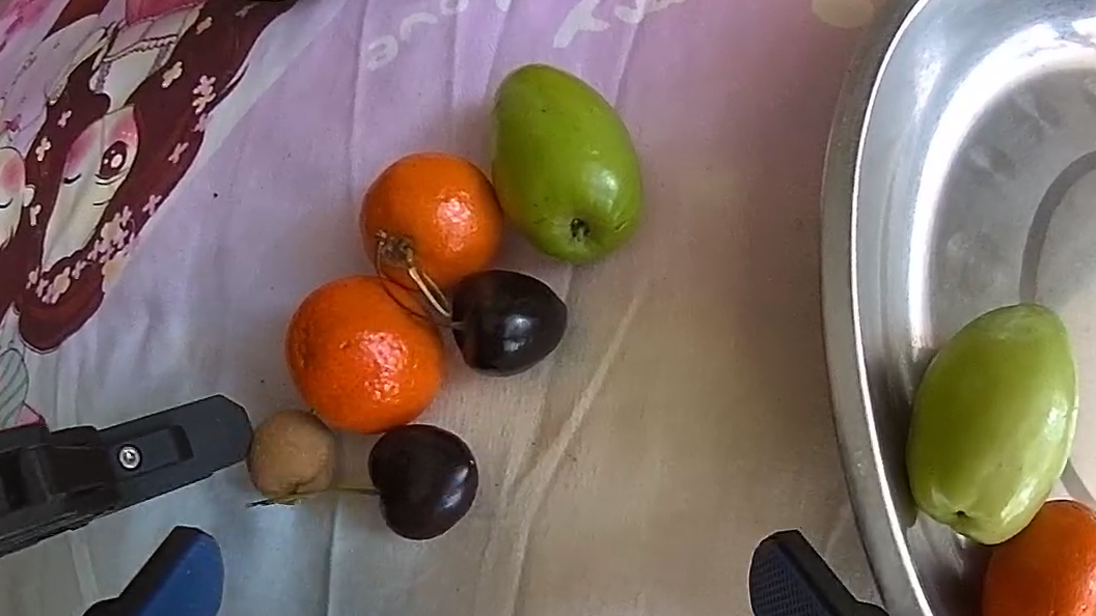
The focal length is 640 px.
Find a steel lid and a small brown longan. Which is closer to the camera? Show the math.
Steel lid: pixel (988, 49), depth ≈ 12.1 cm
Small brown longan: pixel (289, 453), depth ≈ 15.6 cm
Compare the depths: 12.1 < 15.6
Closer to the camera: steel lid
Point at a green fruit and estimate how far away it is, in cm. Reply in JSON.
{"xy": [563, 165], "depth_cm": 14.2}
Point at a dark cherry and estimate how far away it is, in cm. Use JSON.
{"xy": [426, 479], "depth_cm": 14.6}
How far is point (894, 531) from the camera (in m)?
0.095
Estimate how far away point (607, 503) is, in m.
0.145
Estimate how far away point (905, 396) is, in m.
0.116
